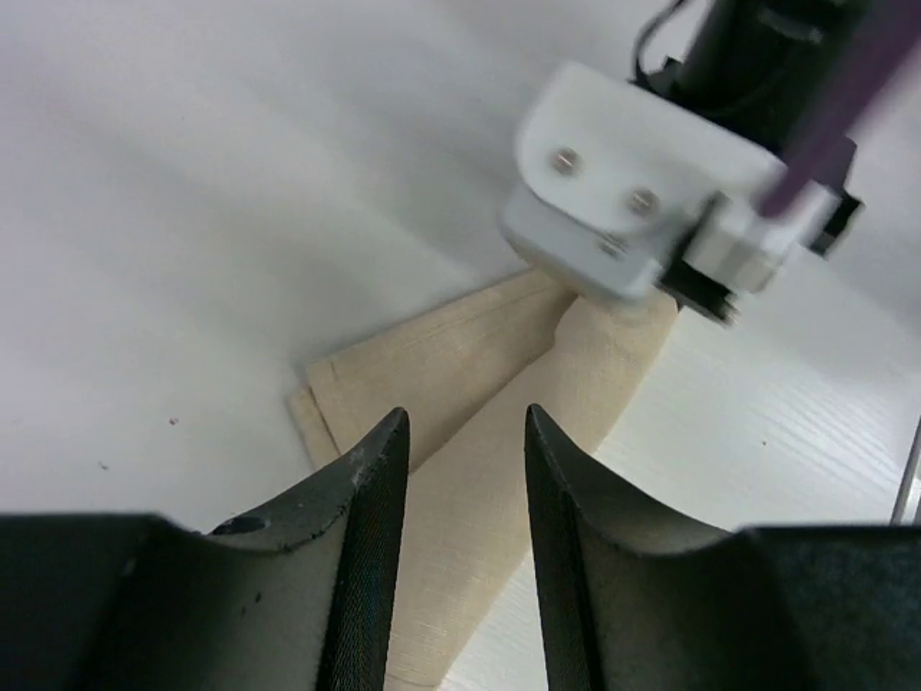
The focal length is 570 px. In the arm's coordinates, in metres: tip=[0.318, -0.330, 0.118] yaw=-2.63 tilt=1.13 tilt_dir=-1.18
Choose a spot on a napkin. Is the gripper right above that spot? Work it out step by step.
Napkin: at (461, 497)
Spot straight below the gripper: (404, 446)
Error right in the image ≈ 0.022 m
Error up in the image ≈ -0.022 m
Image right, in the arm's axes = (cos(yaw), sin(yaw)) = (cos(-2.63), sin(-2.63)) = (-0.872, -0.490)
Image up, in the arm's axes = (-sin(yaw), cos(yaw)) = (0.490, -0.872)
Move = error right × image right + error up × image up = 0.022 × (-0.872, -0.490) + (-0.022) × (0.490, -0.872) = (-0.030, 0.008) m
Target = tip + move = (0.318, -0.330) + (-0.030, 0.008) = (0.288, -0.322) m
Length of the move = √((-0.030)² + 0.008²) = 0.031 m
Lined up (within 0.02 m)? 0.031 ≥ 0.02, so no
